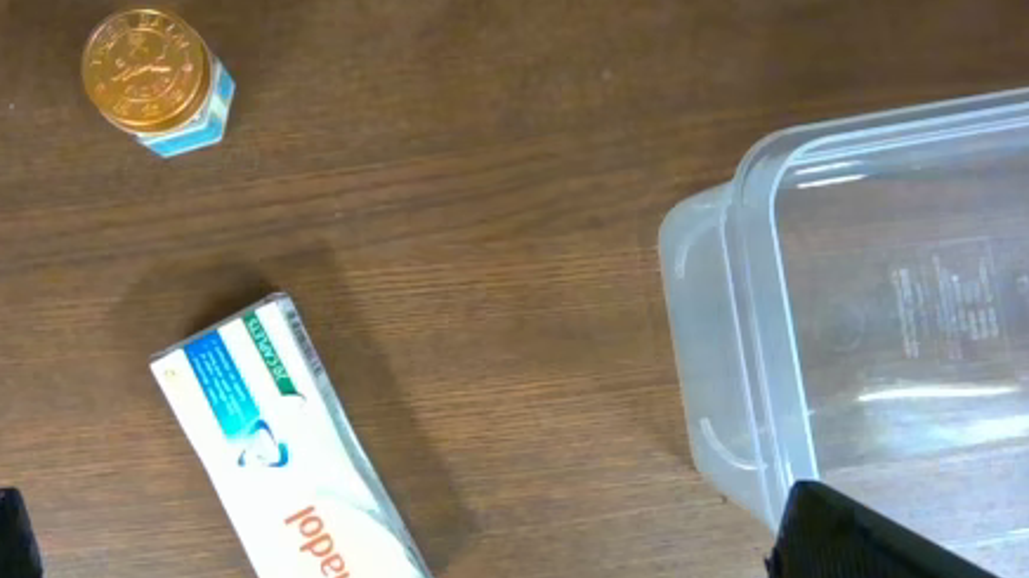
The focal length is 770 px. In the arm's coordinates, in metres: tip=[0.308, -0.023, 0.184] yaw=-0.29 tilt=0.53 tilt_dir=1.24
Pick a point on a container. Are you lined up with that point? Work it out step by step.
Container: at (916, 267)
Spot straight below the gripper: (397, 382)
Error right in the image ≈ 0.202 m
Error up in the image ≈ 0.046 m
Image right, in the arm's axes = (cos(yaw), sin(yaw)) = (cos(-0.29), sin(-0.29)) = (0.958, -0.286)
Image up, in the arm's axes = (-sin(yaw), cos(yaw)) = (0.286, 0.958)
Move = error right · image right + error up · image up = 0.202 · (0.958, -0.286) + 0.046 · (0.286, 0.958) = (0.207, -0.014) m
New position = tip + move = (0.308, -0.023) + (0.207, -0.014) = (0.515, -0.037) m
Length of the move = √(0.207² + (-0.014)²) = 0.207 m
Lined up (within 0.02 m)? 0.207 ≥ 0.02, so no
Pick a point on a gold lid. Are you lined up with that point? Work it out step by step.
Gold lid: at (145, 62)
Spot straight below the gripper: (397, 382)
Error right in the image ≈ -0.081 m
Error up in the image ≈ 0.104 m
Image right, in the arm's axes = (cos(yaw), sin(yaw)) = (cos(-0.29), sin(-0.29)) = (0.958, -0.286)
Image up, in the arm's axes = (-sin(yaw), cos(yaw)) = (0.286, 0.958)
Move = error right · image right + error up · image up = -0.081 · (0.958, -0.286) + 0.104 · (0.286, 0.958) = (-0.048, 0.123) m
New position = tip + move = (0.308, -0.023) + (-0.048, 0.123) = (0.260, 0.100) m
Length of the move = √((-0.048)² + 0.123²) = 0.132 m
Lined up (within 0.02 m)? 0.132 ≥ 0.02, so no
